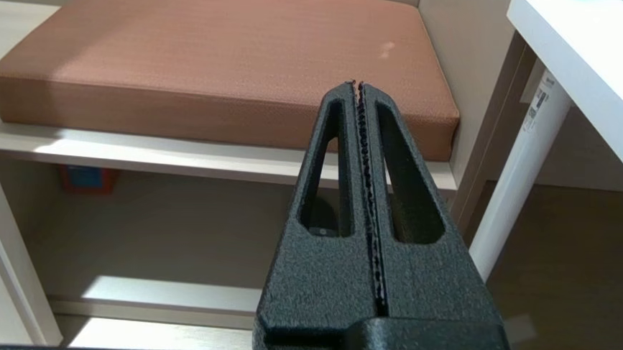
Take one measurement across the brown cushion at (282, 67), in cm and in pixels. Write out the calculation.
Real size ≈ 66.4 cm
Edges: (18, 43), (447, 83)
Apparent size = √((447 − 18)² + (83 − 43)²) = 431 px
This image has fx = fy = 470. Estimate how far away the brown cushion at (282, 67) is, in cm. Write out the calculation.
Distance from the camera = focal length × real size / apparent size = 470 × 66.4 / 431 = 72.4 cm
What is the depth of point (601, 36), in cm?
39.9
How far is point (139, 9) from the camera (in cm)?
84.0
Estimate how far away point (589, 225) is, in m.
1.19
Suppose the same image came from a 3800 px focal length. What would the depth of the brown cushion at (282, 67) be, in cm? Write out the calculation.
Distance from the camera = focal length × real size / apparent size = 3800 × 66.4 / 431 = 585.4 cm
